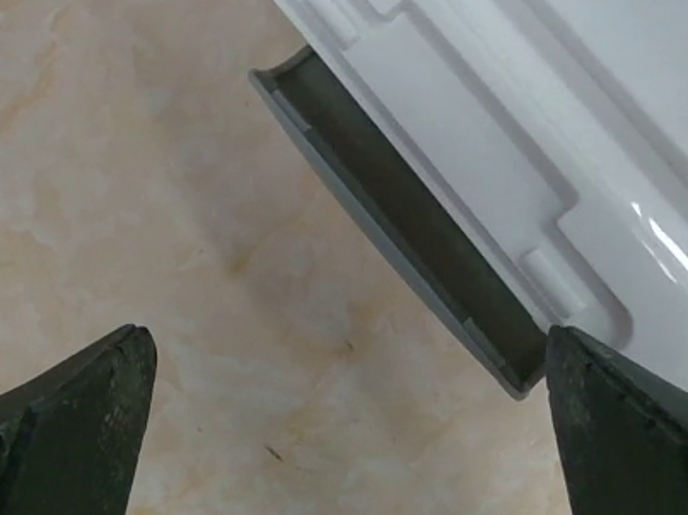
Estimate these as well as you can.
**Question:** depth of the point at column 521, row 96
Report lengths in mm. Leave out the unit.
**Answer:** 146

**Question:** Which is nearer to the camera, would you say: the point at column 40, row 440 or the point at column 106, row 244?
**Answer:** point at column 40, row 440

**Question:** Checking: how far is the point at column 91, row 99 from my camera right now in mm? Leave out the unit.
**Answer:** 336

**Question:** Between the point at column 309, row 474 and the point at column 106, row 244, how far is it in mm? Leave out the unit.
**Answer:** 135

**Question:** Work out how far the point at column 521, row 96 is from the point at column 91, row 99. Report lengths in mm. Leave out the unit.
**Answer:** 246

